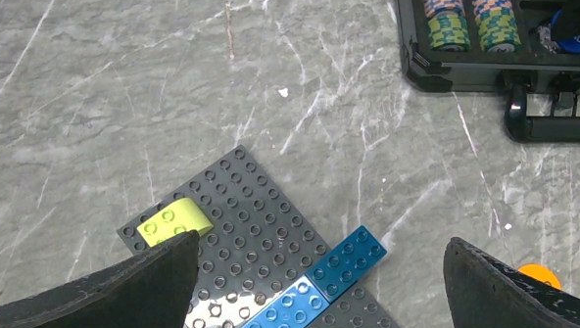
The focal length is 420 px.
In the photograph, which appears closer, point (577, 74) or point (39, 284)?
point (39, 284)

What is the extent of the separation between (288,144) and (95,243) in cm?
19.2

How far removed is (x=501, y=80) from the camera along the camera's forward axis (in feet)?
1.359

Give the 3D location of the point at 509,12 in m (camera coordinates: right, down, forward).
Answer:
(0.216, -0.150, 0.402)

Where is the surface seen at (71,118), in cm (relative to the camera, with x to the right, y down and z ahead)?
(-20.6, -4.2, 42.8)

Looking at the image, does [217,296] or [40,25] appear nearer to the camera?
[217,296]

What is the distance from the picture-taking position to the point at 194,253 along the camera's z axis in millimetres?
152

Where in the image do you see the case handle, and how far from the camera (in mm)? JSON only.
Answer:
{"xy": [564, 117], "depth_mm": 402}

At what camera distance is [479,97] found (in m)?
0.441

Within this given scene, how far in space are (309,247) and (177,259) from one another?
0.233 m

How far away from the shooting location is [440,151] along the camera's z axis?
415mm

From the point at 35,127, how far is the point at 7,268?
0.132 metres

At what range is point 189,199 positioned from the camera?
36.4 cm

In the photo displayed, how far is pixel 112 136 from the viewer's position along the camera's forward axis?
16.56 inches

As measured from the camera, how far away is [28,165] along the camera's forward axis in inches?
16.07

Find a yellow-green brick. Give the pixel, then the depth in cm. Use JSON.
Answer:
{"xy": [174, 221], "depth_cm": 34.5}

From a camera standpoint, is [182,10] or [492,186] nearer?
[492,186]

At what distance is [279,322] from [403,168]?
188mm

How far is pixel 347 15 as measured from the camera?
48.4cm
